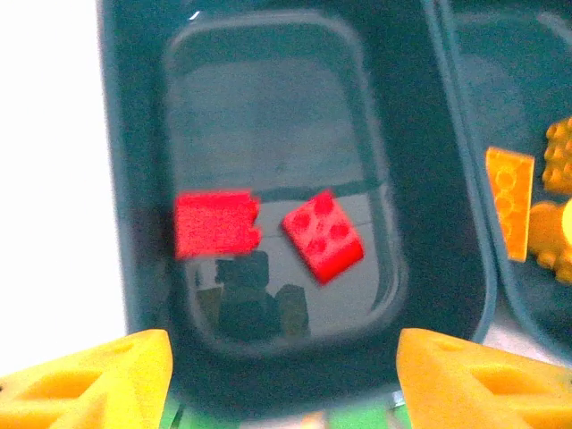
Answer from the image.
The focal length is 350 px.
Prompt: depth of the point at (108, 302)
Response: approx. 20.0 centimeters

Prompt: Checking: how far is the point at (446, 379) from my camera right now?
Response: approx. 6.7 centimeters

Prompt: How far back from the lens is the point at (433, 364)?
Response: approx. 7.3 centimeters

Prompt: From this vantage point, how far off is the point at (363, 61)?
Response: approx. 23.8 centimeters

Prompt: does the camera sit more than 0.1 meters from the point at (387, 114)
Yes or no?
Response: yes

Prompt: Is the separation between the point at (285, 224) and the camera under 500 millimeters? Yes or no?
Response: yes

